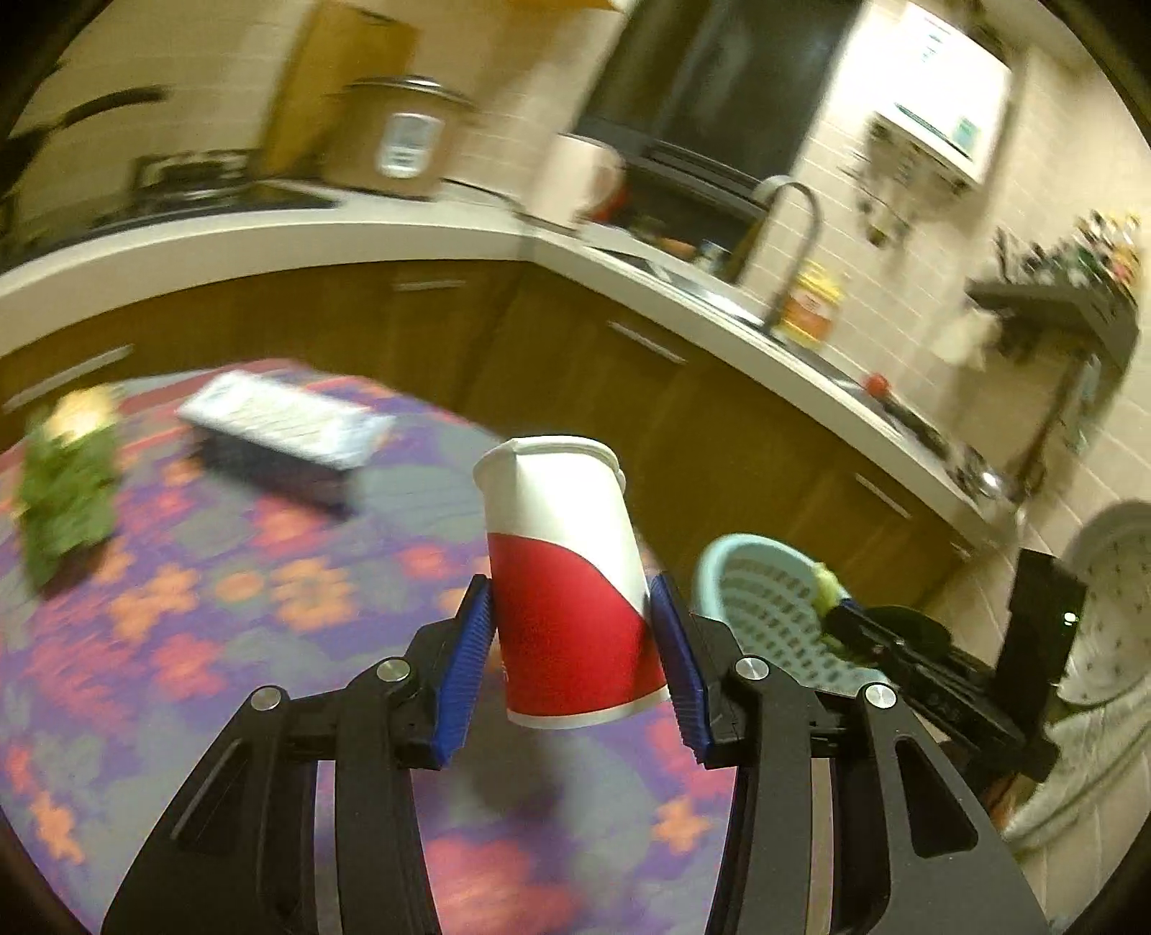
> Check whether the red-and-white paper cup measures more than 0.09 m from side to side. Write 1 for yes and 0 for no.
0
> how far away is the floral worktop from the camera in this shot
0.153 m
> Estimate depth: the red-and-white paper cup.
0.104 m
